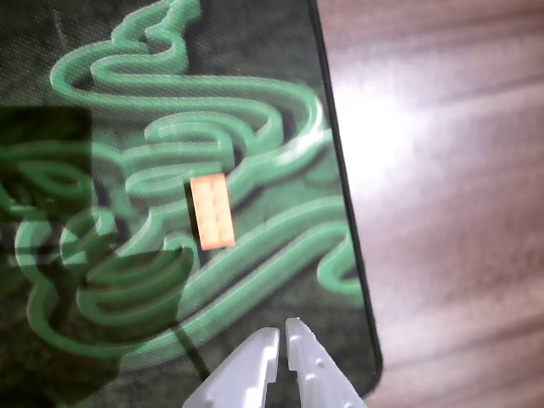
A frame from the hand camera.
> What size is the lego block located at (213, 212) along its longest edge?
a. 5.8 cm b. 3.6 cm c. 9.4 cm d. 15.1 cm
b
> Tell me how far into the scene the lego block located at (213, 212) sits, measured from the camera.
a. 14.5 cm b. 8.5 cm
a
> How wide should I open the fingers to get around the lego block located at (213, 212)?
1.6 cm
